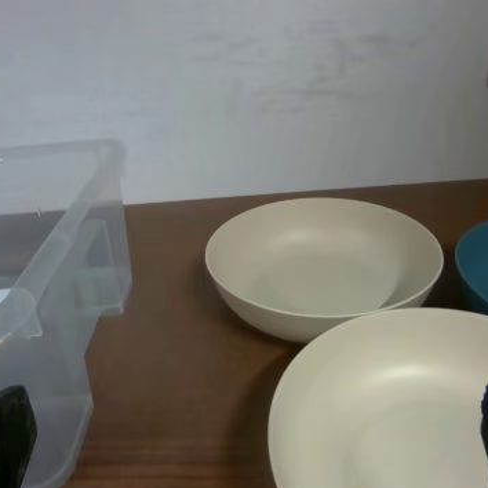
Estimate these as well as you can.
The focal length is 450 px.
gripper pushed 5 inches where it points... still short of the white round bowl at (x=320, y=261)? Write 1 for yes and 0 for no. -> 1
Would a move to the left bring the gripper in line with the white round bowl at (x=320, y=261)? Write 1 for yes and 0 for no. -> 0
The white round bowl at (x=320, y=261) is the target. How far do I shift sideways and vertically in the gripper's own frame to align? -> 2.9 inches right; 5.2 inches down
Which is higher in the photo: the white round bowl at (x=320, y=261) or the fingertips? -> the white round bowl at (x=320, y=261)
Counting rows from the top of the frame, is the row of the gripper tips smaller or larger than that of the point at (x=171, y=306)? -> larger
